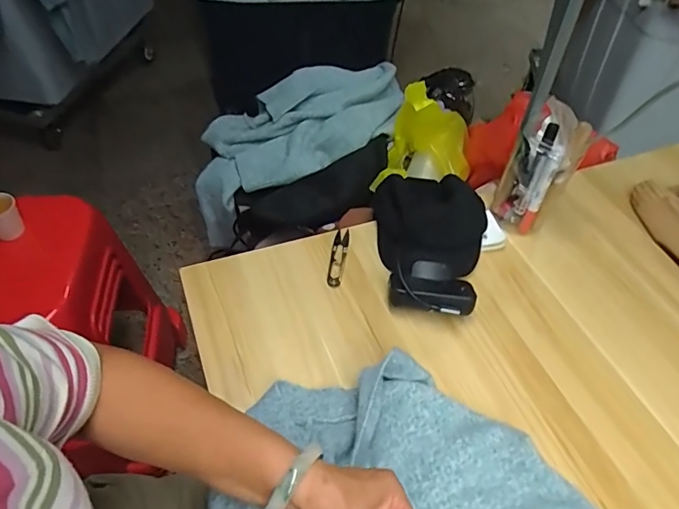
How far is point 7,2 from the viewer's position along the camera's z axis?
106.5cm

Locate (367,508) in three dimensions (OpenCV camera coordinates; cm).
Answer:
(2.1, 18.6, 34.3)

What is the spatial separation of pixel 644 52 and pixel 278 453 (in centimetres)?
151.3

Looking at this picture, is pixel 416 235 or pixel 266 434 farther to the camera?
pixel 416 235

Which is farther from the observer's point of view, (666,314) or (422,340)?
(666,314)

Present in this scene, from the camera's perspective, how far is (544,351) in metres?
0.615

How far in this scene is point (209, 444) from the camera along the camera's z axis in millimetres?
354

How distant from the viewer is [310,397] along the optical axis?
495mm

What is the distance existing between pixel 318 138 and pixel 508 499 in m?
0.649

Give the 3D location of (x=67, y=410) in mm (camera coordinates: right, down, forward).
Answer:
(-192, 110, 329)

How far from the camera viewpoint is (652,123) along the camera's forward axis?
146.6cm

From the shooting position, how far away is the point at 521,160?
627 mm

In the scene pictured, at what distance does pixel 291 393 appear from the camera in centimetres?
49.6

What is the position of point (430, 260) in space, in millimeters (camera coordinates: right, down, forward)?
(115, 7, 587)

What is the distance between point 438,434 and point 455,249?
246 mm

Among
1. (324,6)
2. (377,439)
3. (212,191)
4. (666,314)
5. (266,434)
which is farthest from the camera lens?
(324,6)

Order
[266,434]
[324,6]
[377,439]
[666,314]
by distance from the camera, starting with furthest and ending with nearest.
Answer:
1. [324,6]
2. [666,314]
3. [377,439]
4. [266,434]

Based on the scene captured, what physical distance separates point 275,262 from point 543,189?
0.370 meters

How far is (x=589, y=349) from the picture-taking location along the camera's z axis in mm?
621

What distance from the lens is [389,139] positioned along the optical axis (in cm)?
89.4

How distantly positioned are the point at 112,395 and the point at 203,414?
0.239 ft

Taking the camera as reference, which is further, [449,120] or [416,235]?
[449,120]

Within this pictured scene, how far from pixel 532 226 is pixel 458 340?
242mm
